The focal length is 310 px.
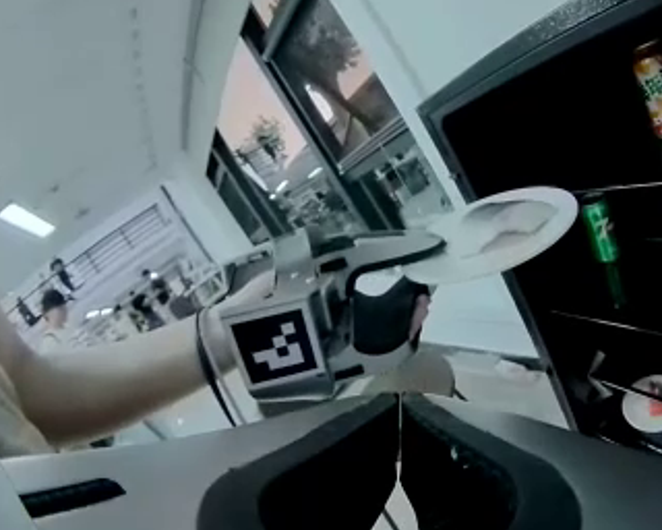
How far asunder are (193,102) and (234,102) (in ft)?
2.735

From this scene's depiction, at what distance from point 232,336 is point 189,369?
0.077 meters

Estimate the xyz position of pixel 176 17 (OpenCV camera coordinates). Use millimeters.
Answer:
(-1160, -1668, 1782)

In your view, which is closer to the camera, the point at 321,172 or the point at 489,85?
the point at 489,85

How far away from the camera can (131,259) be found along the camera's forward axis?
4.719 metres

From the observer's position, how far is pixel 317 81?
4.772 ft

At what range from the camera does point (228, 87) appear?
2.122 metres

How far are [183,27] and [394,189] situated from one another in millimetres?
1953

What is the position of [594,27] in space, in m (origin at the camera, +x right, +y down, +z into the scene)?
(0.178, -0.170, 0.135)

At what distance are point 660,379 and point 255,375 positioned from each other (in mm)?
848

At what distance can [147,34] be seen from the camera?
1973 mm

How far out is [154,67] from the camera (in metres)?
2.370

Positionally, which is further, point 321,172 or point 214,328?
point 321,172

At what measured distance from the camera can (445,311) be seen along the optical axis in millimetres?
1314

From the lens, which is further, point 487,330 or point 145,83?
point 145,83

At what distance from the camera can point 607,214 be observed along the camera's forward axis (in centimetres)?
36.4

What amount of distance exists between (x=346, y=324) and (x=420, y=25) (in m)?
0.751

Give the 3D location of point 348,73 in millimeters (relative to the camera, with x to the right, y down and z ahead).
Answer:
(50, -861, 1271)

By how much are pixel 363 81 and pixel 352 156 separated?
0.405 m

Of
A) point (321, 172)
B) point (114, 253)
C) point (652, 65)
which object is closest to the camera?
point (652, 65)

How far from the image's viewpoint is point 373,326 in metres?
0.228

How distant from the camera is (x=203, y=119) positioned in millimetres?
2751

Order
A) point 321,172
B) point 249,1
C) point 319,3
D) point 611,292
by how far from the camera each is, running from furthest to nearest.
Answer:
point 321,172 → point 249,1 → point 319,3 → point 611,292
